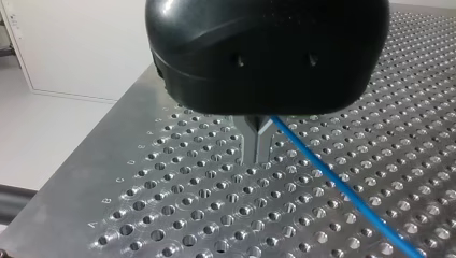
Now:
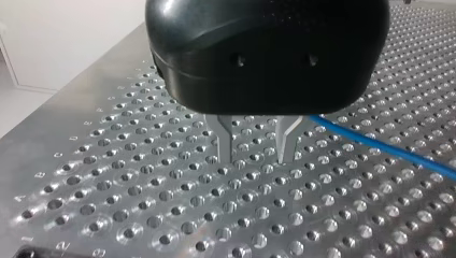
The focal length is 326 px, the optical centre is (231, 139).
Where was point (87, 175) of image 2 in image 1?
[151, 200]
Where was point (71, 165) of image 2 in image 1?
[133, 189]
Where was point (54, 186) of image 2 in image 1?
[122, 212]
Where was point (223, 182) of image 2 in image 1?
[278, 205]
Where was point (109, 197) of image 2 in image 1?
[174, 222]
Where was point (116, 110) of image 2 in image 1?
[165, 131]
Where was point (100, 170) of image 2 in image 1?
[162, 195]
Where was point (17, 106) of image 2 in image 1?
[34, 112]
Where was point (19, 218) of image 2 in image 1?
[96, 244]
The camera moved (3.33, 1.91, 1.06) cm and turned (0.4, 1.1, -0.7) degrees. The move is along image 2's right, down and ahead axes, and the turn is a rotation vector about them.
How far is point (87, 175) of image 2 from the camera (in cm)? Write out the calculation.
Match in image 1: (151, 200)
Lens distortion: small
Corrected for the turn = (151, 200) rotated by (-0.4, -1.1, 0.7) degrees = (143, 202)
Disparity in x = 143 - 87 = 56 px
Pixels from centre = 143 - 231 = -88 px
Depth = (focal length · move right - pixels from centre · move ahead) / disparity = (326 · 3.33 - (-88) · 1.06) / 56 = (1085.58 - (-93.28)) / 56 = 1178.86 / 56 = 21.1 cm
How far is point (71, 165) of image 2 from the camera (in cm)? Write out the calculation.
Match in image 1: (133, 189)
Lens distortion: small
Corrected for the turn = (133, 189) rotated by (-0.4, -1.1, 0.7) degrees = (125, 190)
Disparity in x = 125 - 71 = 54 px
Pixels from centre = 125 - 231 = -106 px
Depth = (focal length · move right - pixels from centre · move ahead) / disparity = (326 · 3.33 - (-106) · 1.06) / 54 = (1085.58 - (-112.36)) / 54 = 1197.94 / 54 = 22.2 cm
